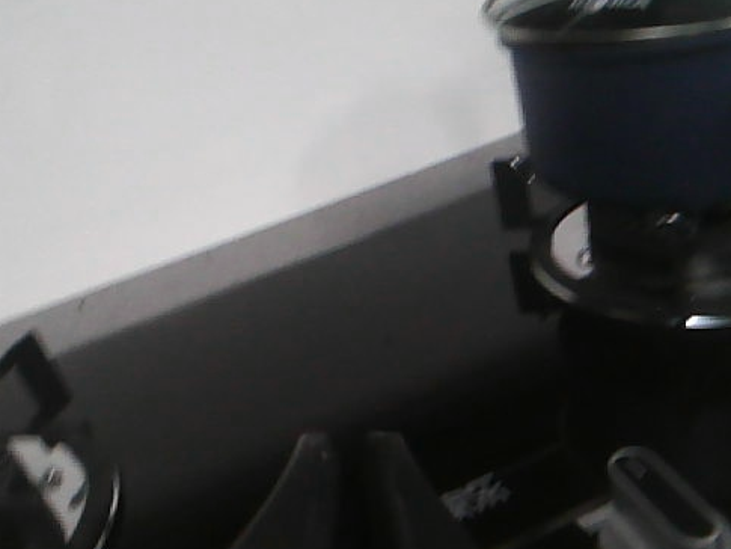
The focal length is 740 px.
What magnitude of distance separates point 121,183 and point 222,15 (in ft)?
0.469

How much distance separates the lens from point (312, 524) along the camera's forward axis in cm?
8.3

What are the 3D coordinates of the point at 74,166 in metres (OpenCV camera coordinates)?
(-0.209, -0.078, 0.534)

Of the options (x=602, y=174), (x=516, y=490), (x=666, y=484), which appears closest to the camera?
(x=666, y=484)

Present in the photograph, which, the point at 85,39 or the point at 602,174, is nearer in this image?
the point at 602,174

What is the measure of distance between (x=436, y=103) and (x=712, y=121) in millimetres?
345

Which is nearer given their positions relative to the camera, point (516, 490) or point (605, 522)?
point (605, 522)

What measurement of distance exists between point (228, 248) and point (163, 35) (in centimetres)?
16.4

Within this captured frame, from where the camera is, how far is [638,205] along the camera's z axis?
34.4 centimetres

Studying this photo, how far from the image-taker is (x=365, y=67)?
596mm

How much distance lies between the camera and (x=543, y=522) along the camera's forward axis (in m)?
0.286

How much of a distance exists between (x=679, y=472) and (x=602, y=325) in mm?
107

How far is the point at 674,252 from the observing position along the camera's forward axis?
14.21 inches

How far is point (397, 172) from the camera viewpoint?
2.103 feet

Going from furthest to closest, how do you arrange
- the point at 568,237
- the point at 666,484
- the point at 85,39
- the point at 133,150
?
the point at 133,150 > the point at 85,39 > the point at 568,237 > the point at 666,484

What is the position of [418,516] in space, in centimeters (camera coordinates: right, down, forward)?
(0.6, 2.7, 8.4)

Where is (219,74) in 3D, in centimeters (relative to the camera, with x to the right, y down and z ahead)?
(-10.9, -14.8, 55.1)

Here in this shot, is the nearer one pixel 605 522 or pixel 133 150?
pixel 605 522

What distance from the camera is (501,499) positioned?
30.1cm

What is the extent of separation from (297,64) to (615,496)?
1.385 ft

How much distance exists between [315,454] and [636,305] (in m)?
0.305

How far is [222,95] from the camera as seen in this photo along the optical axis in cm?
55.8

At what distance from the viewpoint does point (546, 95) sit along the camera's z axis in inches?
13.57
